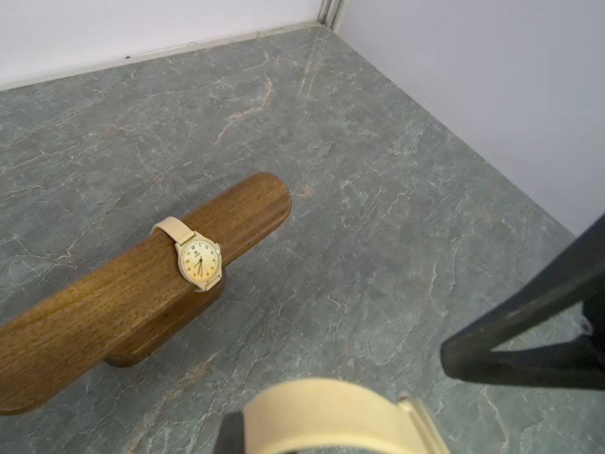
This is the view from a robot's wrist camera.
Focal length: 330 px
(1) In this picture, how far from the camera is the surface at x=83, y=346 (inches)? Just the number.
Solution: 7.2
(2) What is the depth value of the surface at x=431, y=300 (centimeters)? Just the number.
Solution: 39.4
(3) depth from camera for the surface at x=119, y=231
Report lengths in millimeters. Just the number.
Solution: 316
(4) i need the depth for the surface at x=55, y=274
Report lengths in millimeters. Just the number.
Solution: 272
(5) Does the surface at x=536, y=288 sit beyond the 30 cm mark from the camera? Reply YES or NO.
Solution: NO
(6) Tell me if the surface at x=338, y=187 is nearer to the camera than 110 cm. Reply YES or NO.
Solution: YES
